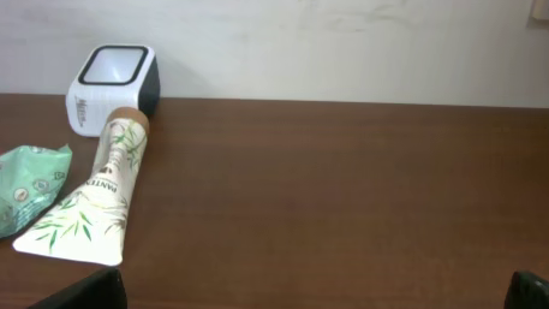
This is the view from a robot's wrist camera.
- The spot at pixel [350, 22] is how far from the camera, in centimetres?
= 56.0
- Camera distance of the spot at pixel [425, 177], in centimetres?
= 43.4
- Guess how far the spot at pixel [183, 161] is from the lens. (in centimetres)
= 47.6
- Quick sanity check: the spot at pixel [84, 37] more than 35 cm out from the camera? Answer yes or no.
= Yes.
